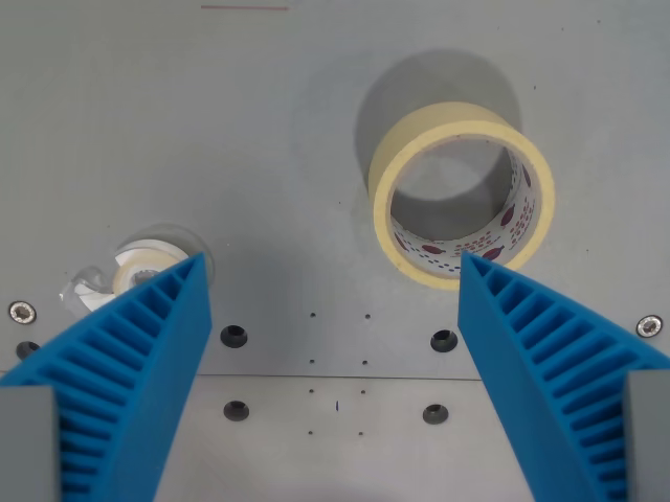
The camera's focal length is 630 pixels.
<question>The tape roll near [460, 194] — depth, in cm? Return JSON.</question>
<answer>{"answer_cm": 37.7}</answer>
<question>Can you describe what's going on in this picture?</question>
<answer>Two blue ribbed gripper fingers reach in over a flat grey surface with bolts and small holes. A roll of cream-coloured tape sits to the right, and a smaller roll of tape in a clear plastic holder is on the left, partly hidden by a finger.</answer>
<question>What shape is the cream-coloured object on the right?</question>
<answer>It is a round, hollow ring.</answer>
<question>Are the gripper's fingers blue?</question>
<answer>Yes, they are blue.</answer>
<question>Let me know the depth of pixel [294, 296]. Report lengths in cm. Return JSON.</question>
<answer>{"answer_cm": 40.3}</answer>
<question>Range to the grey table near [156, 126], in cm? Return JSON.</question>
<answer>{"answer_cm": 35.6}</answer>
